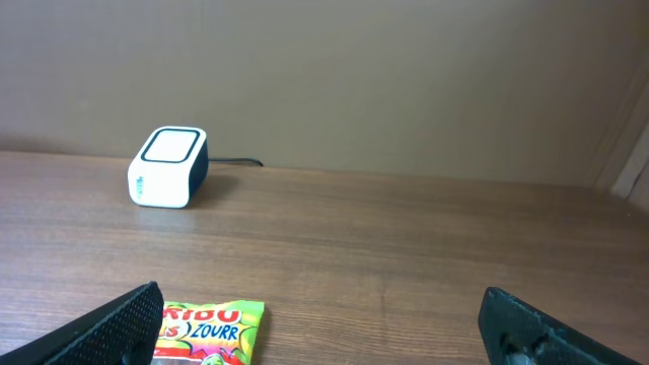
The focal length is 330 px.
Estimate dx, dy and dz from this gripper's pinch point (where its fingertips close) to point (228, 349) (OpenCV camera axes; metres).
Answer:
(-0.071, 0.094, 0.157)

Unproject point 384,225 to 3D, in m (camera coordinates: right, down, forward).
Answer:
(0.092, 0.064, 0.477)

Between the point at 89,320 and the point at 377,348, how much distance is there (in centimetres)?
27.0

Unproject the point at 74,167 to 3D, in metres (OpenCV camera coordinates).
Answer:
(-0.452, -0.025, 0.596)

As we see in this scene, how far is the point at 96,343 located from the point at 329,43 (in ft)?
1.819

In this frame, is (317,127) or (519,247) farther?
(317,127)

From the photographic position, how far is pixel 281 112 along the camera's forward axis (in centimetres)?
60.5

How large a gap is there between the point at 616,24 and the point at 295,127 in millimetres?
552

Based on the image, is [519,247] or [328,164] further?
[328,164]

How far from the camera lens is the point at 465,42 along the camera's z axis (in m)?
0.543

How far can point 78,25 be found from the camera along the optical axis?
549 millimetres

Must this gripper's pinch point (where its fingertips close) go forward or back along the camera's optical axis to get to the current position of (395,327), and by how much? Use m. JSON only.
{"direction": "forward", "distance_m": 0.216}

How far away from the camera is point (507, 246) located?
44.3 centimetres

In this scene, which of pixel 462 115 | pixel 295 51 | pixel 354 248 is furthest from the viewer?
pixel 462 115

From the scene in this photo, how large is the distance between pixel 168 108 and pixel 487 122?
0.589 m

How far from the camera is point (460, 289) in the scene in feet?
1.194

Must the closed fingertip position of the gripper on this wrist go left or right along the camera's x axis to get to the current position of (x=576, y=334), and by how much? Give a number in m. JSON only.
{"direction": "right", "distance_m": 0.052}

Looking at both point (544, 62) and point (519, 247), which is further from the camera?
point (544, 62)

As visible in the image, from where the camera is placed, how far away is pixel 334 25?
21.22 inches

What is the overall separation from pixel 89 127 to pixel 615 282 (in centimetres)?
86.3

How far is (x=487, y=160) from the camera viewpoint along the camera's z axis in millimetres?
634

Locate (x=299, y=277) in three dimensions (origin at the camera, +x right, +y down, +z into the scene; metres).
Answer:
(-0.025, 0.108, 0.368)

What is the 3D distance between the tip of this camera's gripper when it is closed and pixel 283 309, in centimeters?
25.0

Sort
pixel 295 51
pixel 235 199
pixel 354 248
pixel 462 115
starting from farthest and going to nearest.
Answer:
pixel 462 115
pixel 295 51
pixel 235 199
pixel 354 248

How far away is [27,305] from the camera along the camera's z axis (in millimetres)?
312

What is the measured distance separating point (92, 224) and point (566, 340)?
0.517 meters

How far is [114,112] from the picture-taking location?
0.614 meters
